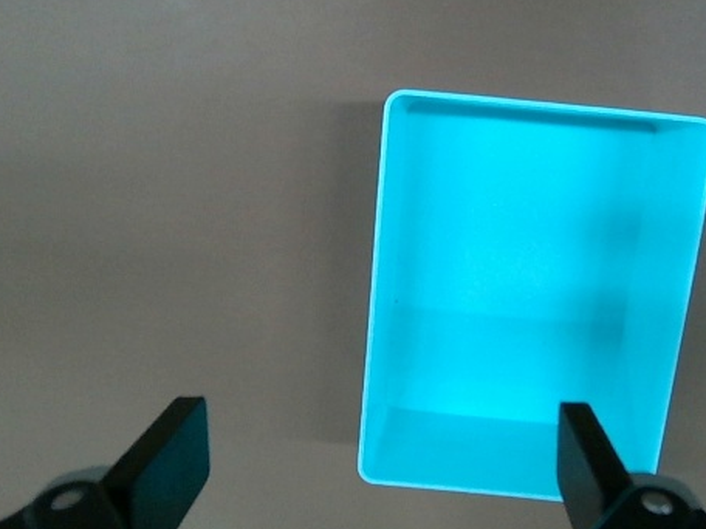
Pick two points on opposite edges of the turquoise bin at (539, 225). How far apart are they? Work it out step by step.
Actual span ≈ 32.6 cm
Edge pixels: (516, 495), (553, 104)
Span in pixels = sqrt((553 - 516)^2 + (495 - 104)^2) = 393 px
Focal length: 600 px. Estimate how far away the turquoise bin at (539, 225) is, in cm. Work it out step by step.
Depth = focal length * actual span / span in pixels = 600 * 32.6 / 393 = 49.8 cm
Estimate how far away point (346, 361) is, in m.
0.573
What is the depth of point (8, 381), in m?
0.590
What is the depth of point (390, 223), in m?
0.498
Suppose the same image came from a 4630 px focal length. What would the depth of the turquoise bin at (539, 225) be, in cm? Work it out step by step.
Depth = focal length * actual span / span in pixels = 4630 * 32.6 / 393 = 384.1 cm
